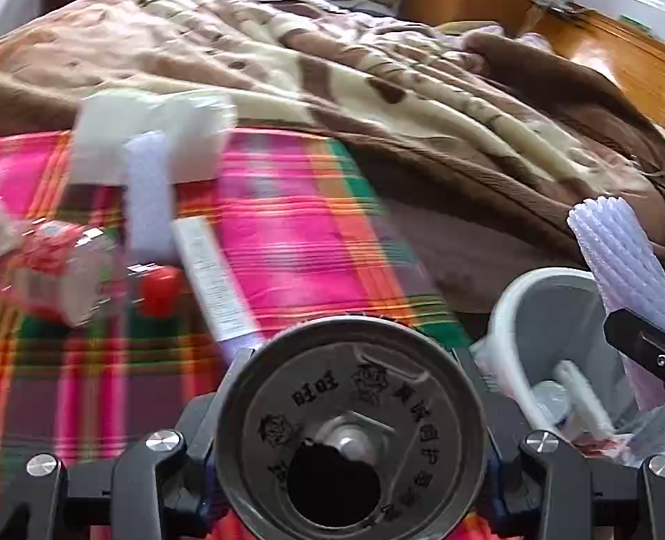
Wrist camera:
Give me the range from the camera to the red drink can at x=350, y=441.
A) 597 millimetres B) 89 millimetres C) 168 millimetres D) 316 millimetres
B) 89 millimetres
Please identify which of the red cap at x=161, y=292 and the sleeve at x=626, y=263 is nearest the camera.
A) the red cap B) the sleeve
B) the sleeve
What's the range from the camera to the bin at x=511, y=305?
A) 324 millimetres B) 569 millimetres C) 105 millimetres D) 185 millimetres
A) 324 millimetres
